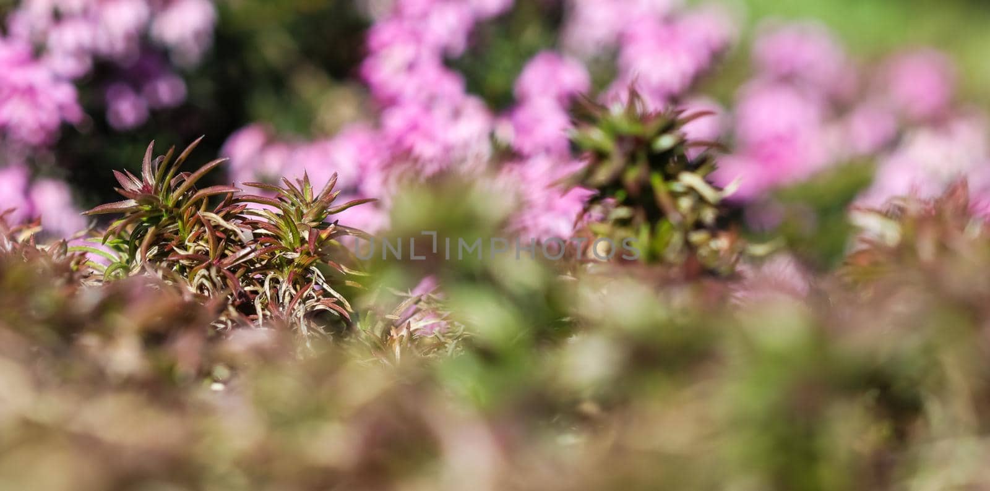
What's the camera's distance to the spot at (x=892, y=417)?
192 mm.
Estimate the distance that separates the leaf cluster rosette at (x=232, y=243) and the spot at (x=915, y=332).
131 mm.
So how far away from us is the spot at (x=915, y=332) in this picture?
189 mm.
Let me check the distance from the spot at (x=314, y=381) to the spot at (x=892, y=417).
103 mm.
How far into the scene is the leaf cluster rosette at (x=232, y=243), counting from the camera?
218 mm.
